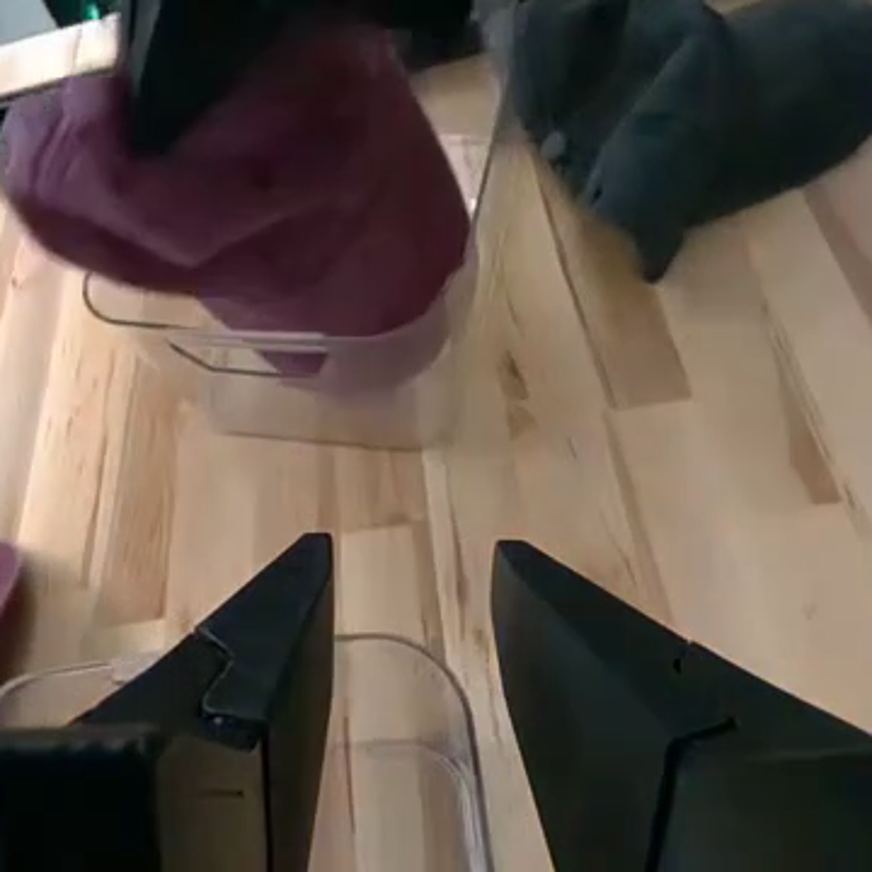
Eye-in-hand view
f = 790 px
For alignment with the dark grey hat, the direction of travel is right.
Ignoring sideways offset, the dark grey hat is ahead of the fingertips along the gripper's axis by 33.0 cm.
For the fingers to point right at the dark grey hat, the wrist-cam view says move up.
